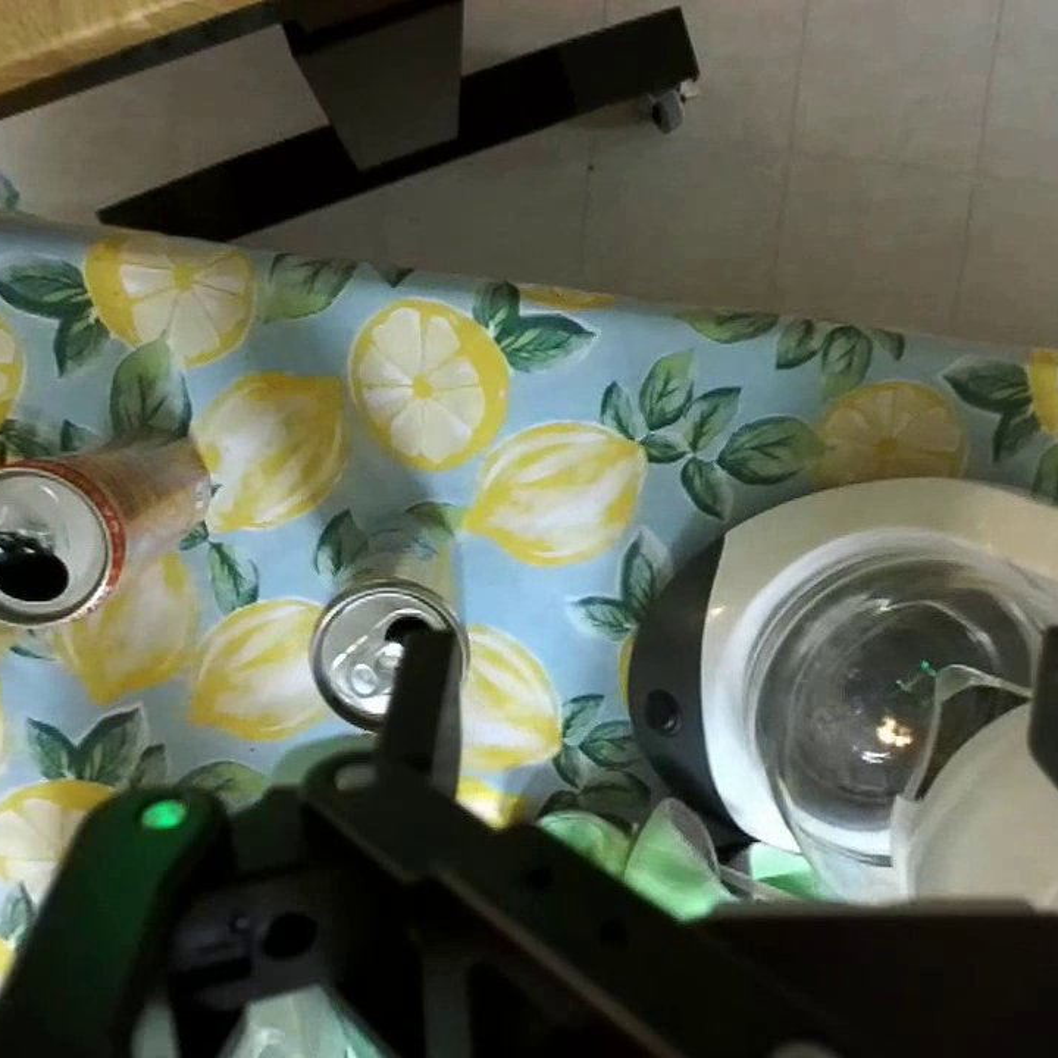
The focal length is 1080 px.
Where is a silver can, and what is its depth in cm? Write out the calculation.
Pixel: (63, 519)
Opposite edges: (64, 457), (93, 610)
Size in pixels = √((93 − 64)² + (610 − 457)²) = 156 px
True size ≈ 5.2 cm
Depth = focal length × true size ÷ size in pixels = 1080 × 5.2 ÷ 156 = 36.0 cm
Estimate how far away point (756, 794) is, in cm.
51.6
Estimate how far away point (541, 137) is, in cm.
123.2
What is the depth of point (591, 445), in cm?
52.7
